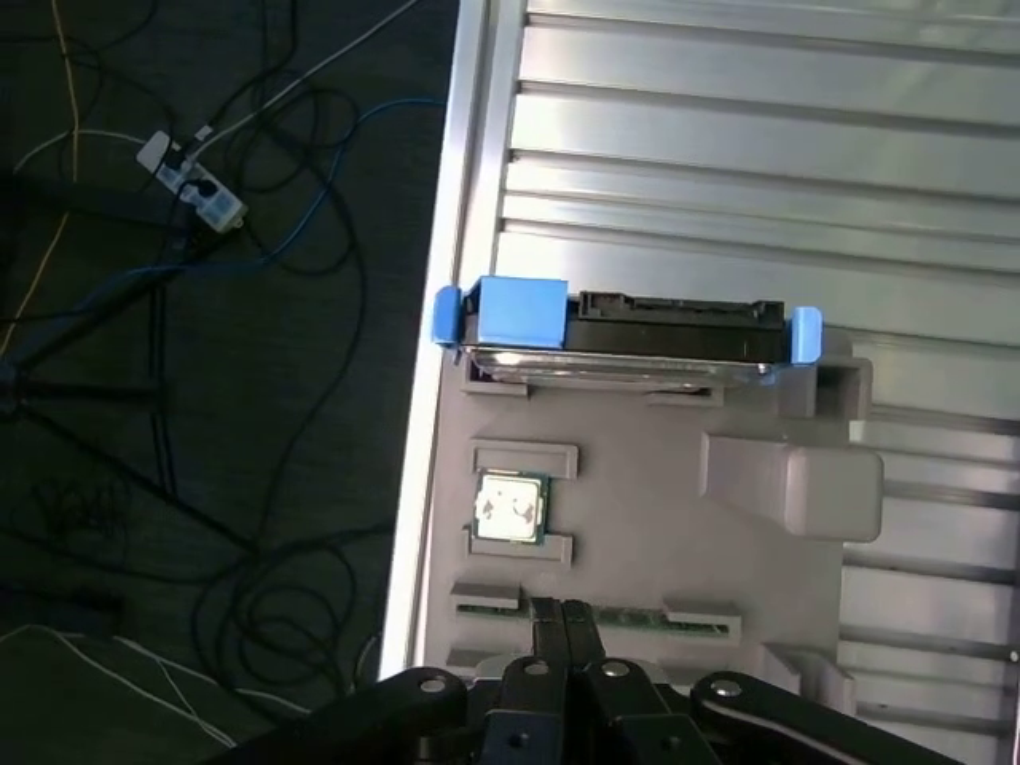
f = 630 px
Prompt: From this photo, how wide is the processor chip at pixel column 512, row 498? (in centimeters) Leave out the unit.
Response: 3.6

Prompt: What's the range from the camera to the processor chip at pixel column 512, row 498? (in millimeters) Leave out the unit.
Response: 324

